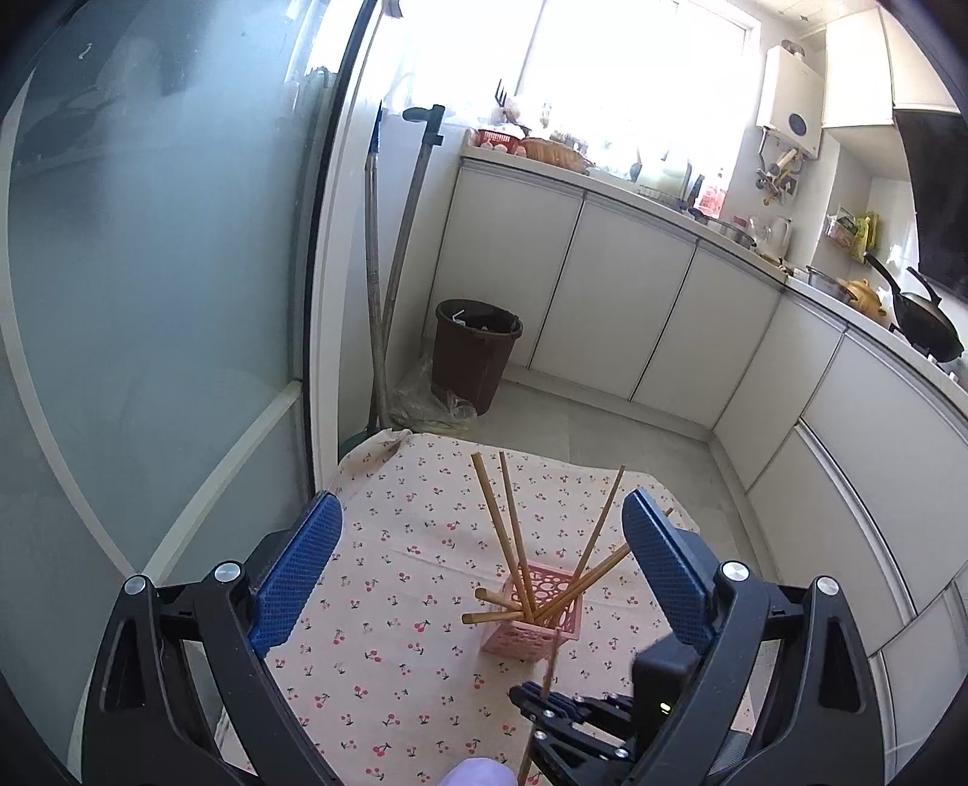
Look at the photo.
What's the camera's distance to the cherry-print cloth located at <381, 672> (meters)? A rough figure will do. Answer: Approximately 0.29 m.
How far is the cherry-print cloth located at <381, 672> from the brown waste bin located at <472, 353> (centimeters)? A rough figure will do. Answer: roughly 83 cm
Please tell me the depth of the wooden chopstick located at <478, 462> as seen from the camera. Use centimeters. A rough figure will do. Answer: Roughly 31 cm.
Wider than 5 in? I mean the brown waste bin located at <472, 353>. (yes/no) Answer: yes
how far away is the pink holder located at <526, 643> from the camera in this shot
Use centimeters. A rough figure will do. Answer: Maybe 31 cm.
